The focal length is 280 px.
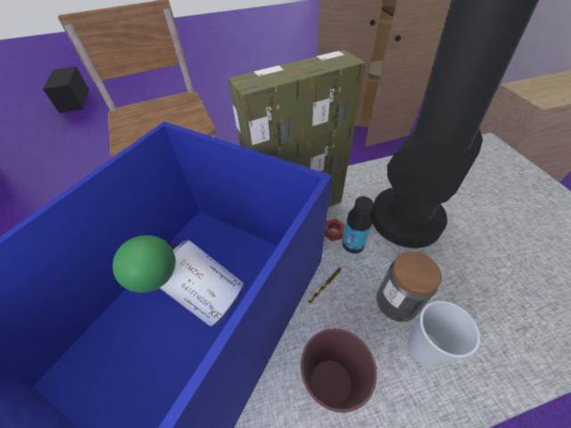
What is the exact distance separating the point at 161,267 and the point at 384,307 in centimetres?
34.1

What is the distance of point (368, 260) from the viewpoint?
542mm

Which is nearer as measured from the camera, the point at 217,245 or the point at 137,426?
the point at 137,426

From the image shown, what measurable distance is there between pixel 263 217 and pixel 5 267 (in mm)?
346

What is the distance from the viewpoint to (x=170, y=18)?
1217 millimetres

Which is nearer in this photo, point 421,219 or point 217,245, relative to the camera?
point 421,219

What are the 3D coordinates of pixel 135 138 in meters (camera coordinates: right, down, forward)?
(-0.646, -0.324, 1.222)

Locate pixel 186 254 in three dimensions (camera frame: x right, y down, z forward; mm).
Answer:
(-134, 55, 382)

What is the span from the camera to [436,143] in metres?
0.412

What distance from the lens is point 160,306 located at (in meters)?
0.494

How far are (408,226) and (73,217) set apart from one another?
1.799ft

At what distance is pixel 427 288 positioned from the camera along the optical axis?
0.384 meters

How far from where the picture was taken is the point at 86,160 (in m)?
1.872

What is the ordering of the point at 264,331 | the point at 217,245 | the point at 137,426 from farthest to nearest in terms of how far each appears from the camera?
1. the point at 217,245
2. the point at 137,426
3. the point at 264,331

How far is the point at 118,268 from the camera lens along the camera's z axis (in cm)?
30.8

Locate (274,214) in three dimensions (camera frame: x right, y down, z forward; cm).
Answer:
(-1.9, 0.1, 49.3)

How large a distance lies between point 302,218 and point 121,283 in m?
0.212

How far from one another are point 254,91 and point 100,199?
0.270 meters

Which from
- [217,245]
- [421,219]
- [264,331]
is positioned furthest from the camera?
[217,245]

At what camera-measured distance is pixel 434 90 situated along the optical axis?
377 millimetres

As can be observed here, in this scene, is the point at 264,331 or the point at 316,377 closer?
the point at 264,331

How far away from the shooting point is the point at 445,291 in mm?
498

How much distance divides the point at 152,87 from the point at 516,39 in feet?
9.104
